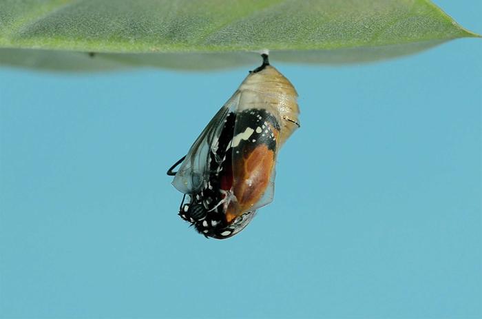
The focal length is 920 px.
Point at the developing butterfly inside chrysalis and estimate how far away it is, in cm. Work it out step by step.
Position in the image: (237, 154)
Edges: (199, 231), (279, 71)
Apparent size = sqrt((279 - 199)^2 + (231 - 71)^2) = 179 px
True size: about 2.3 cm
Distance from the camera = focal length * true size / apparent size = 920 * 2.3 / 179 = 11.8 cm
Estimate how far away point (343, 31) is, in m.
0.08
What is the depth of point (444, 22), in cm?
7.7
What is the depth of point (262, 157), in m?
0.12
